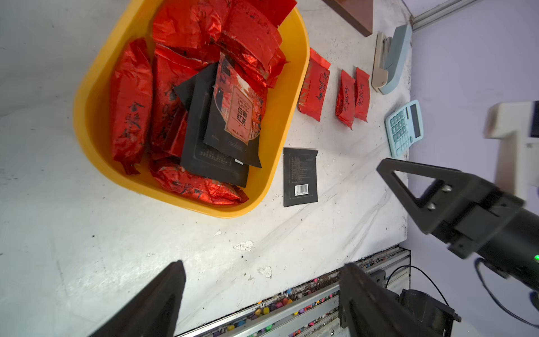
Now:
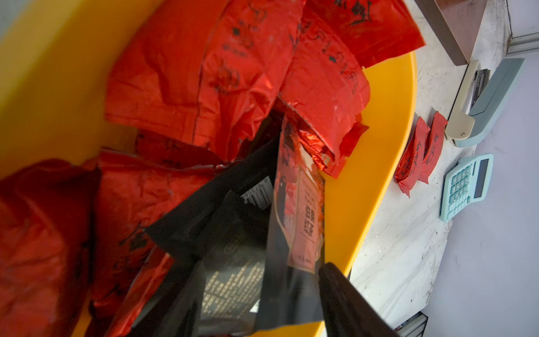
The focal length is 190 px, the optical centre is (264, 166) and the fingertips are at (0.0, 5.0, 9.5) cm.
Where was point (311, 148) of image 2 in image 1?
[250, 67]
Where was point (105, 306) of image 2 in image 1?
[157, 146]
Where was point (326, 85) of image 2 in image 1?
[250, 28]
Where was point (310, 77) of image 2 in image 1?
[241, 24]
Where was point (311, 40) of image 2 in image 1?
[239, 8]
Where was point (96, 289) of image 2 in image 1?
[154, 129]
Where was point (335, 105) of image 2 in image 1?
[257, 37]
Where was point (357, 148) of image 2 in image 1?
[284, 72]
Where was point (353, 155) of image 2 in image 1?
[281, 76]
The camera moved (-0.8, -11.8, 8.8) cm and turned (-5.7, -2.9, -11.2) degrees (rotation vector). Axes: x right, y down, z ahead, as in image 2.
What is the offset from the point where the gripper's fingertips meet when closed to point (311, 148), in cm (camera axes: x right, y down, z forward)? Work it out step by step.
Same point in image 1: (250, 67)
Lens distortion: small, but non-square pixels can throw off triangulation
Depth ≈ 12.1 cm
Right of the camera = (x - centre x) * depth / focal length = (311 - 264) * 12.1 / 190 = 3.0 cm
Down from the camera = (y - centre y) * depth / focal length = (148 - 166) * 12.1 / 190 = -1.1 cm
From the fingertips = (right, down, depth) - fingertips = (3.0, -1.1, 12.1) - (0.0, 5.0, 9.5) = (3.0, -6.1, 2.6) cm
Would the fingertips close on that exact spot? no
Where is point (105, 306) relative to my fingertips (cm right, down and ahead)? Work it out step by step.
Same point in image 1: (157, 146)
Lens distortion: small
Corrected for the turn = (157, 146) rotated by (5.7, 2.9, 11.2) degrees = (175, 108)
Disparity in y = 108 - 306 = -198 px
Pixels from centre = 108 - 166 = -58 px
Depth = (focal length * move down - pixels from centre * move ahead) / disparity = (190 * (-11.8) - (-58) * 8.8) / (-198) = (-2242 - (-510.4)) / (-198) = -1731.6 / (-198) = 8.7 cm
Right of the camera ≈ -7.4 cm
Down from the camera ≈ 6.1 cm
From the fingertips = (right, down, depth) - fingertips = (-7.4, 6.1, 8.7) - (0.0, 5.0, 9.5) = (-7.4, 1.1, -0.8) cm
Would the fingertips close on that exact spot? no
